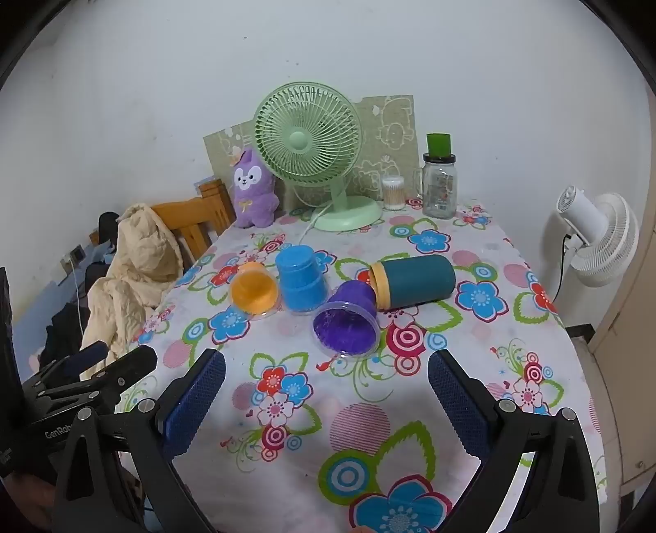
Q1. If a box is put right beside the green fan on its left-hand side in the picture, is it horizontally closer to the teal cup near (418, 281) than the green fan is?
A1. no

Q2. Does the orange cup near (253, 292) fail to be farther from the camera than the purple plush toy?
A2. yes

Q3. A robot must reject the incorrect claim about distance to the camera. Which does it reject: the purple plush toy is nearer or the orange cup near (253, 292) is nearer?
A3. the purple plush toy is nearer

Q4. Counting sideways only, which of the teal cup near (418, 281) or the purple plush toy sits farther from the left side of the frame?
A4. the teal cup

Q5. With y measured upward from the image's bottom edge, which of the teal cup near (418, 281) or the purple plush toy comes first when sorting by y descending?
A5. the purple plush toy

